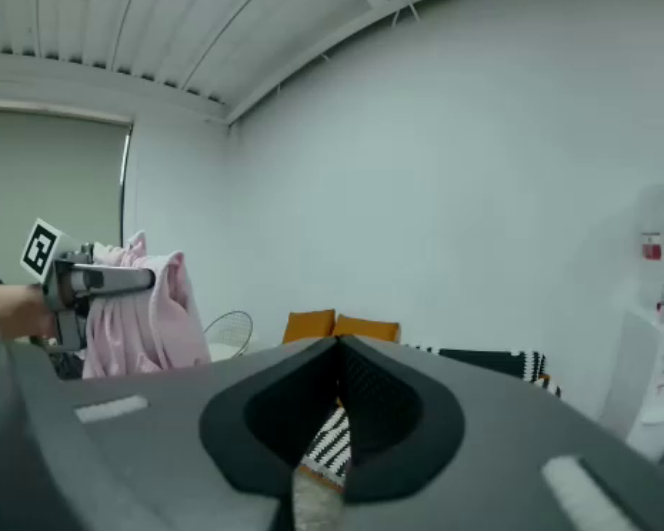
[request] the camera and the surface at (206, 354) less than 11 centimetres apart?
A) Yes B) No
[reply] B
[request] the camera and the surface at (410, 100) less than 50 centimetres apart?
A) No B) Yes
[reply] A
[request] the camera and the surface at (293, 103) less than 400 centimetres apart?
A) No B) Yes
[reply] B
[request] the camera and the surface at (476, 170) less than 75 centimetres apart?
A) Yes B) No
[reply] B
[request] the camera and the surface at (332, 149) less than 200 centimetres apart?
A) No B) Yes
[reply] B
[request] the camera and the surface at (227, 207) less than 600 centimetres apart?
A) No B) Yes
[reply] B
